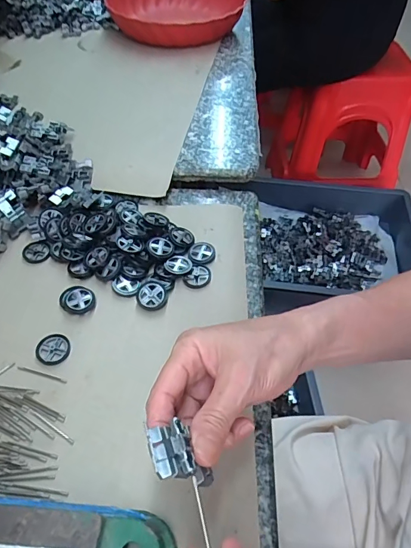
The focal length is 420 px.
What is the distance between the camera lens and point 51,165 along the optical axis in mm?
480

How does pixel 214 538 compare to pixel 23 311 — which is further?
pixel 23 311

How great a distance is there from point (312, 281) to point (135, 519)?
928 millimetres

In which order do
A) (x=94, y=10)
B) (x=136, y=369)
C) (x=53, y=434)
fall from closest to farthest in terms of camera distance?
1. (x=53, y=434)
2. (x=136, y=369)
3. (x=94, y=10)

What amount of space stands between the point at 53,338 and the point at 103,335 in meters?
0.042

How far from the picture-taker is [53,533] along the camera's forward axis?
0.240 metres

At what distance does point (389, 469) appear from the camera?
0.411 metres

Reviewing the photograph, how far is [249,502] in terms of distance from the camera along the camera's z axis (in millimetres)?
287

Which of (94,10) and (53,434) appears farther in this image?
(94,10)

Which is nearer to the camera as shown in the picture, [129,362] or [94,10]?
[129,362]

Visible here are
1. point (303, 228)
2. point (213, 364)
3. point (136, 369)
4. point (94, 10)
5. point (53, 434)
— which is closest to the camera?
point (213, 364)

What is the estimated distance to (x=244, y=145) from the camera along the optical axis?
0.516m

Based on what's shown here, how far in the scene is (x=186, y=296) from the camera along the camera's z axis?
1.299 feet

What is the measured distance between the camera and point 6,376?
342 mm

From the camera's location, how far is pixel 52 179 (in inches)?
18.07

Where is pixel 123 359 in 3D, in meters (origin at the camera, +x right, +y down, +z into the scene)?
(-0.069, 0.072, 0.355)

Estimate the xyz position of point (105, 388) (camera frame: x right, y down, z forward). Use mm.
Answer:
(-80, 92, 338)

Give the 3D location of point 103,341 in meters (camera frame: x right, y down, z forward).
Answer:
(-0.089, 0.058, 0.365)

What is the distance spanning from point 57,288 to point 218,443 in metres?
0.236

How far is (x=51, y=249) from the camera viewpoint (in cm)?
42.7

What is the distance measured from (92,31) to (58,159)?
391 mm

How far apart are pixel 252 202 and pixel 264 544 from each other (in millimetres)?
330

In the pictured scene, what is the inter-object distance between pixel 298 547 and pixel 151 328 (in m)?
0.269
